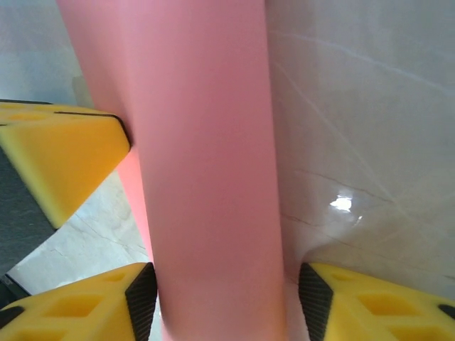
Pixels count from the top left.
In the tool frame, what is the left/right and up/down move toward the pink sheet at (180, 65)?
Left 1.2cm, up 6.5cm.
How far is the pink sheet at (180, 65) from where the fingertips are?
6.7cm.
